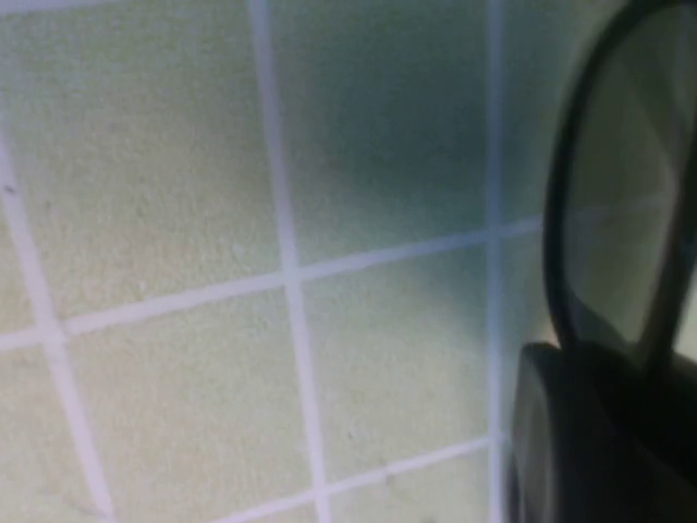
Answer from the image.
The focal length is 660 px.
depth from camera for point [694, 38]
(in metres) 0.117 m
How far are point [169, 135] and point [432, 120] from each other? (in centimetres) 4.1 cm
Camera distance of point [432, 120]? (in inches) 4.2 in
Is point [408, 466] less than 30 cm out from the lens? yes
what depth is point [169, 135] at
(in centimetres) 9.4 cm
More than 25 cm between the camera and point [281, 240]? no
